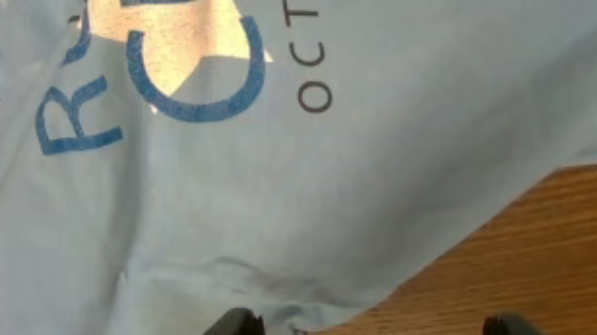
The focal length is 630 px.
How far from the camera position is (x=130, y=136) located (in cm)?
28.2

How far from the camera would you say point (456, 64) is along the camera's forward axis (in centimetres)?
25.8

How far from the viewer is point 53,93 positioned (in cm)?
28.5

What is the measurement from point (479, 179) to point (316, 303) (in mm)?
88

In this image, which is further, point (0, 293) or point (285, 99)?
point (0, 293)

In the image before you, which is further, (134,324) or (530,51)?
(134,324)

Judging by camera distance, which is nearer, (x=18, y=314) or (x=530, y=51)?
(x=530, y=51)

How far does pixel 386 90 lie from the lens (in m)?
0.264

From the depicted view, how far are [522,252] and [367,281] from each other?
0.067 metres

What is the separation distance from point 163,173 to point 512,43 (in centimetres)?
16.0

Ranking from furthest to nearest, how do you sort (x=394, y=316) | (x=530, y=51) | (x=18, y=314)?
(x=18, y=314), (x=394, y=316), (x=530, y=51)

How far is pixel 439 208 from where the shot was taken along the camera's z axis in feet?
0.869

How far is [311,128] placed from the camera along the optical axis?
0.887 feet

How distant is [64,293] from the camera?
294mm

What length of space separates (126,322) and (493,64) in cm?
19.4

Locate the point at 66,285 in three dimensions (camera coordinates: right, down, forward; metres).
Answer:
(-0.100, 0.051, 0.294)

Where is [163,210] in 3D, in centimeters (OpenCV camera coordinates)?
(-5.7, 1.8, 28.4)

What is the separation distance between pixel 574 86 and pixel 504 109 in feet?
0.102

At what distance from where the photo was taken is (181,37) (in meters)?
0.273

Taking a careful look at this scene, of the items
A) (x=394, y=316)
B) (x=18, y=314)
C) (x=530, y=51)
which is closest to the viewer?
(x=530, y=51)

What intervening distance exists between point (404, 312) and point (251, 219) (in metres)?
0.077

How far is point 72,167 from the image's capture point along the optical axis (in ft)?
0.943

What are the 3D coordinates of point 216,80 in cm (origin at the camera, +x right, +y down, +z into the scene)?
(-3.5, -3.8, 27.4)
